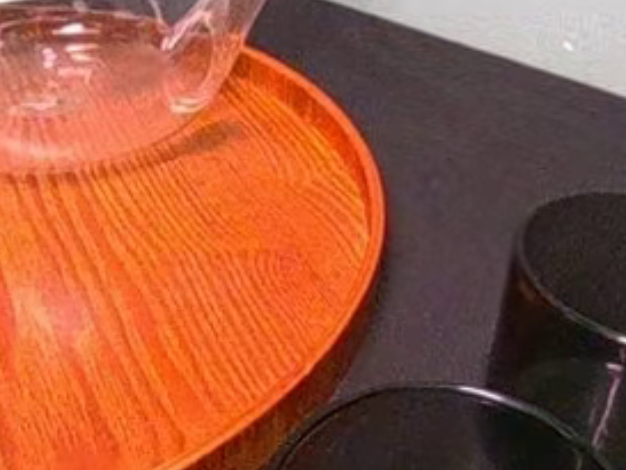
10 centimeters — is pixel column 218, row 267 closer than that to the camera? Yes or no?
no
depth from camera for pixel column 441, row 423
around 18.3 centimeters
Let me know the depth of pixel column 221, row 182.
around 34.4 centimeters
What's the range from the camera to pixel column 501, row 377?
around 22.7 centimeters
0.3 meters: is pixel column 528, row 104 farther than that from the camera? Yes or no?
yes
